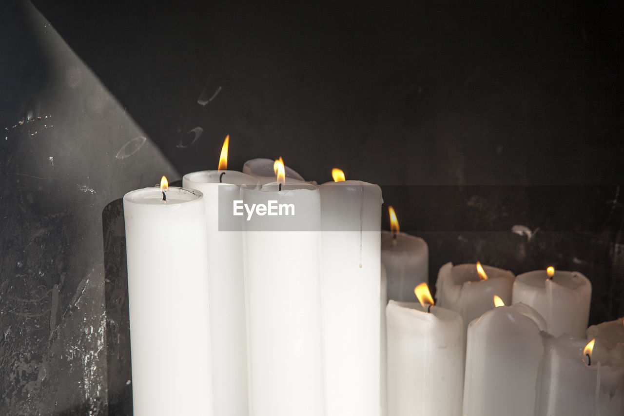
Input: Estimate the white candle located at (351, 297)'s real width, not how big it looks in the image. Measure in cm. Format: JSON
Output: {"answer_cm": 5.7}
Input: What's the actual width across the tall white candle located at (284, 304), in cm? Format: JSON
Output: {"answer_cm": 6.5}
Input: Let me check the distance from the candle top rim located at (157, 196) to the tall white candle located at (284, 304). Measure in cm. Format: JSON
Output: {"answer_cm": 15.6}
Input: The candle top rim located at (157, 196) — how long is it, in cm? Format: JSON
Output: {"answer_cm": 7.4}
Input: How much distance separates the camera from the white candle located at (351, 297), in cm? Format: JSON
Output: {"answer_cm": 86.2}
